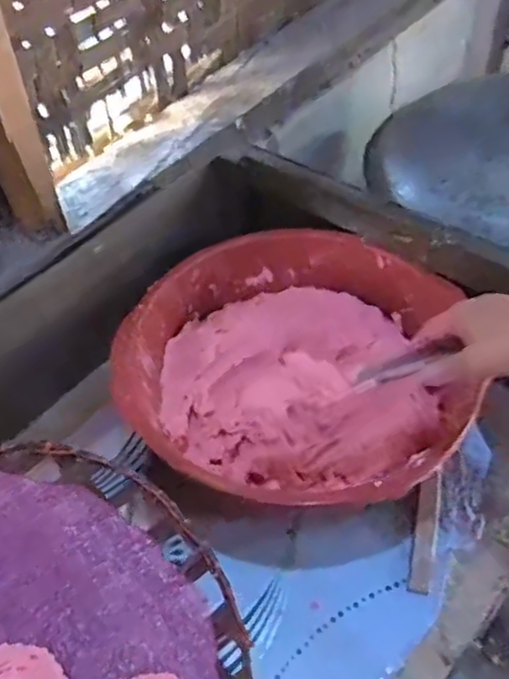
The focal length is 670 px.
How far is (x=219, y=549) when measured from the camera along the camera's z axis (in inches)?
27.05

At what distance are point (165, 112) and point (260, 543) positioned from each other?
0.73 metres

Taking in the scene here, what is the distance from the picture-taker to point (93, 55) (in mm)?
937

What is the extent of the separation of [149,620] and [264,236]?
0.51 m

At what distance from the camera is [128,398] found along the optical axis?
0.68 m

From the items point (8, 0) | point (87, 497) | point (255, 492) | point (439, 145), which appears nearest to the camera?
point (87, 497)

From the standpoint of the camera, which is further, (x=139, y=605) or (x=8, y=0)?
(x=8, y=0)

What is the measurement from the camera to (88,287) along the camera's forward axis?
877 millimetres

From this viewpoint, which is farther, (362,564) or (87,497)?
(362,564)

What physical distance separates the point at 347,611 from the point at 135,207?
0.55m

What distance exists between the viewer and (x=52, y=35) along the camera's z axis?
860 mm

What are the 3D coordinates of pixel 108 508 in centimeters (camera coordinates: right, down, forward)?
(-11.3, 13.1, 51.1)

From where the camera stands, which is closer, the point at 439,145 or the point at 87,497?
the point at 87,497

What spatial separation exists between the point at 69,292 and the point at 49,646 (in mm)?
511

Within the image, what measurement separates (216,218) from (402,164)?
34.8 cm

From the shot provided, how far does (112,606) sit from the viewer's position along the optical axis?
1.525ft

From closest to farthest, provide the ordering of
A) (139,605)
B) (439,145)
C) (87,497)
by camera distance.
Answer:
(139,605), (87,497), (439,145)

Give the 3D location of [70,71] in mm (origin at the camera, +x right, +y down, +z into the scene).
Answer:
(-249, -361, 909)

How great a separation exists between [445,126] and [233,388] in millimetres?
566

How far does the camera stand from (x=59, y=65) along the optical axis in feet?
2.92

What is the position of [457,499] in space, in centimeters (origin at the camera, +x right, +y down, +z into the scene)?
(21.8, 17.3, 73.2)

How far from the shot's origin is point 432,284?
30.72 inches

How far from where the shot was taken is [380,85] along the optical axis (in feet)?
4.51
